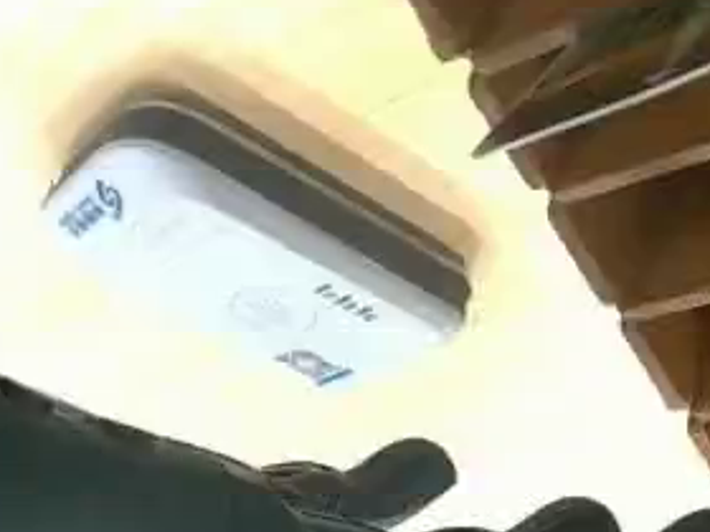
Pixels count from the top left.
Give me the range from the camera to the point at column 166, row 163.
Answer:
Approximately 339 mm.
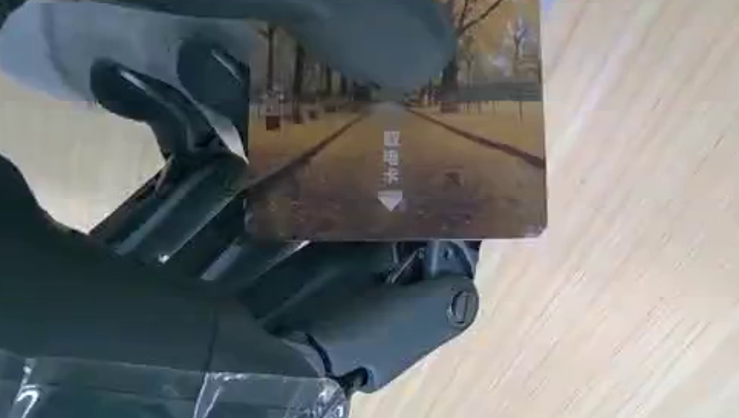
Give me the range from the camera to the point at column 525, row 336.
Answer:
Approximately 277 mm.
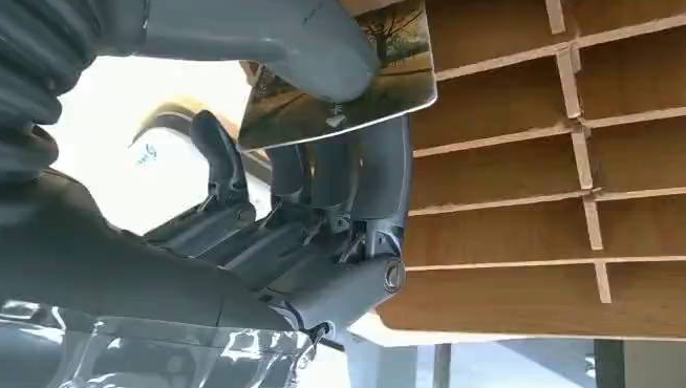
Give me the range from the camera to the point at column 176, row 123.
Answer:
Approximately 328 mm.
